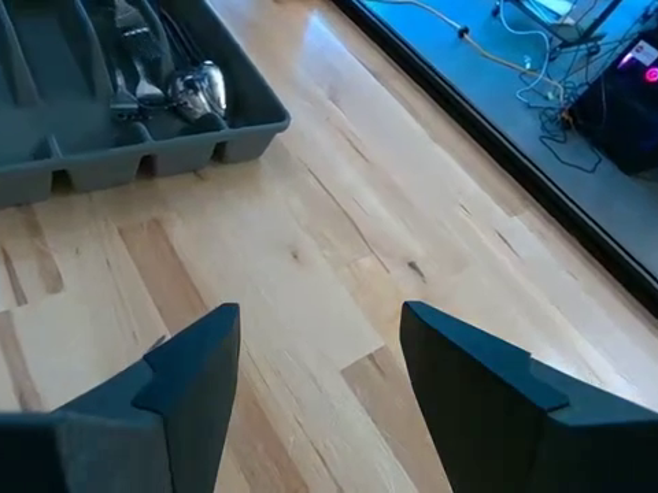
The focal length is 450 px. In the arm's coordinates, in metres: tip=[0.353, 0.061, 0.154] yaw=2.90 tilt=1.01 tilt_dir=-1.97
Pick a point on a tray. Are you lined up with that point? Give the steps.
Tray: at (11, 59)
Going straight down, the gripper lands at: (226, 457)
Gap right in the picture ≈ -0.209 m
Gap up in the picture ≈ 0.296 m
Picture right, in the arm's axes = (cos(yaw), sin(yaw)) = (cos(2.90), sin(2.90)) = (-0.971, 0.239)
Picture up, in the arm's axes = (-sin(yaw), cos(yaw)) = (-0.239, -0.971)
Move = gap right × picture right + gap up × picture up = -0.209 × (-0.971, 0.239) + 0.296 × (-0.239, -0.971) = (0.132, -0.337) m
Target = tip + move = (0.353, 0.061) + (0.132, -0.337) = (0.485, -0.276) m
Length of the move = √(0.132² + (-0.337)²) = 0.362 m
Lined up (within 0.02 m)? 0.362 ≥ 0.02, so no
